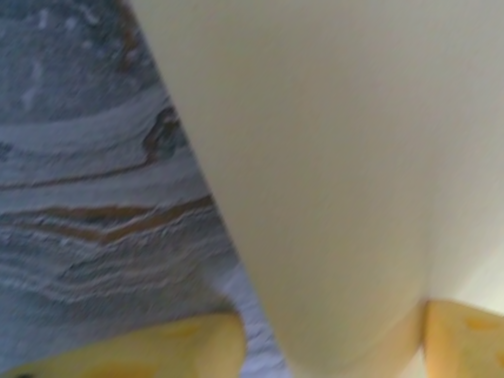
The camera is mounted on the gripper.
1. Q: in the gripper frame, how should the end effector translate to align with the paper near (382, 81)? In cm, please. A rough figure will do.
Right 1 cm, up 5 cm.
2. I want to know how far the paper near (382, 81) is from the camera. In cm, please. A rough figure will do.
Around 8 cm.
